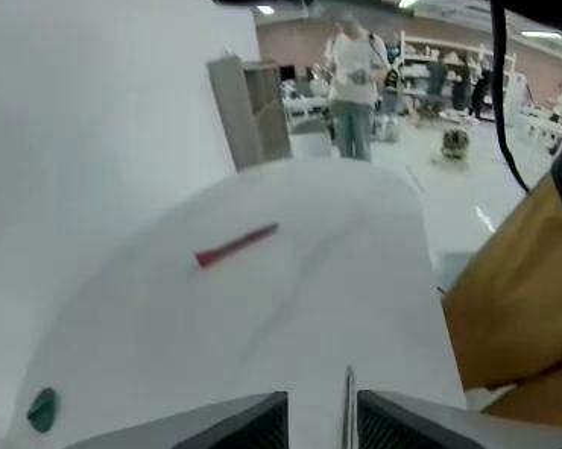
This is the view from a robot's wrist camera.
Comparing the thin silver makeup stick near <347, 425> with the pink stick near <234, 246>, the object at greater depth is the pink stick.
The estimated depth of the spot at pixel <208, 440> from the camera is 4.3 cm.
Relative to the camera, the spot at pixel <125, 191> sits at a depth of 47.8 cm.
